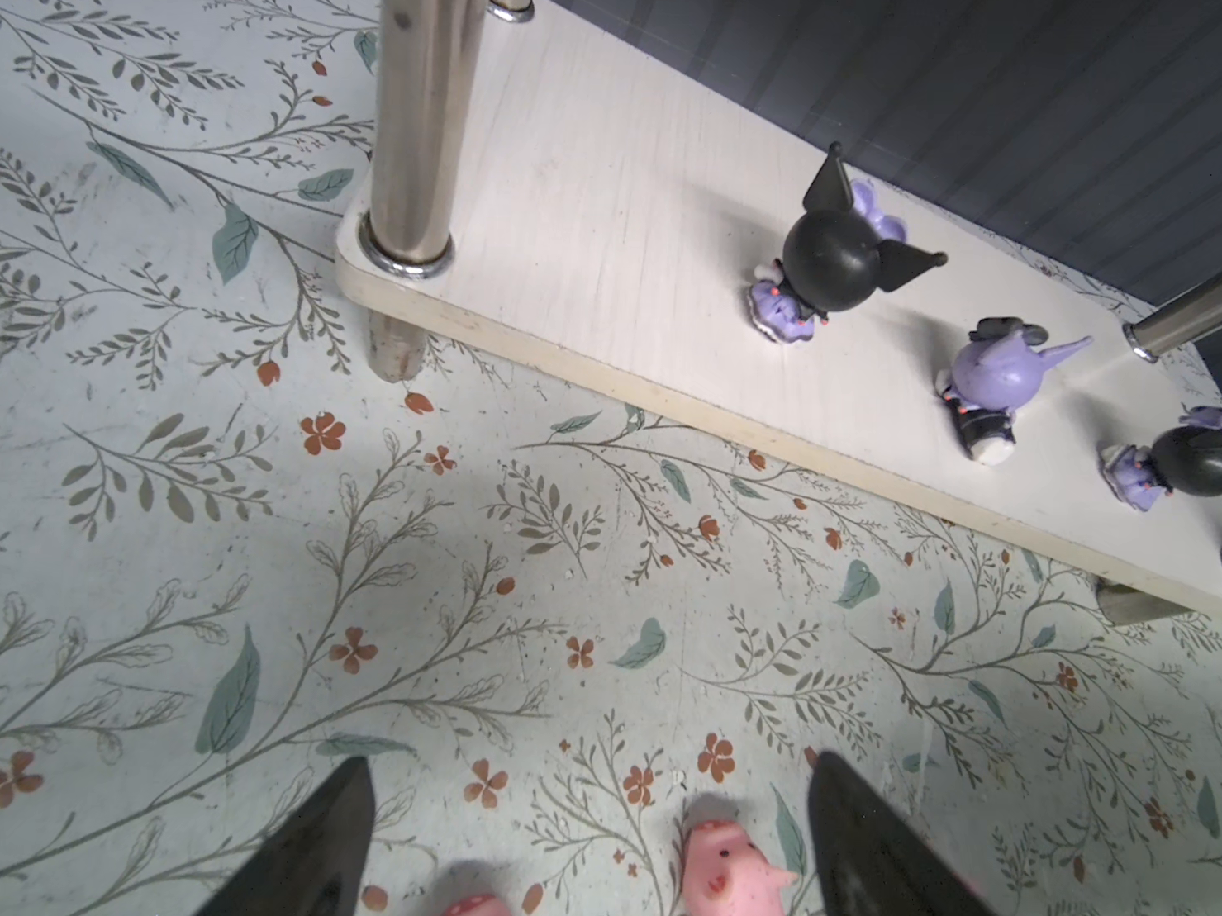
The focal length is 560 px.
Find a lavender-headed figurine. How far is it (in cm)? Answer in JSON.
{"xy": [989, 383], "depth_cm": 24.4}
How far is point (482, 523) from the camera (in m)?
0.227
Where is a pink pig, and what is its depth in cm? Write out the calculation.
Pixel: (730, 879)
Edge pixels: (682, 892), (778, 892)
Size in the image = 778 - 682 = 96 px
Physical size ≈ 3.2 cm
Depth = focal length * physical size / size in the image = 560 * 3.2 / 96 = 18.7 cm
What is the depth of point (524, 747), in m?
0.199
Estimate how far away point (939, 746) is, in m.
0.267
